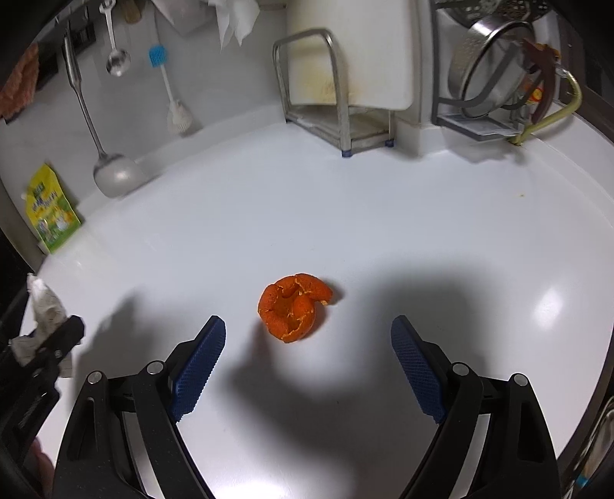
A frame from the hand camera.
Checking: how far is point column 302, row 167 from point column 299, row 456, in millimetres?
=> About 280 millimetres
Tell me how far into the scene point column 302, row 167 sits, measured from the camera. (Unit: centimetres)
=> About 27.0 centimetres
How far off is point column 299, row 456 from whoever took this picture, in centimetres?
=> About 9.1 centimetres
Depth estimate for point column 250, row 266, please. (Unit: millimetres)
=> About 179 millimetres
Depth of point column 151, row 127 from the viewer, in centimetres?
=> About 30.6 centimetres
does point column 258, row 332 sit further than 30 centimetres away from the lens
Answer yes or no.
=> No
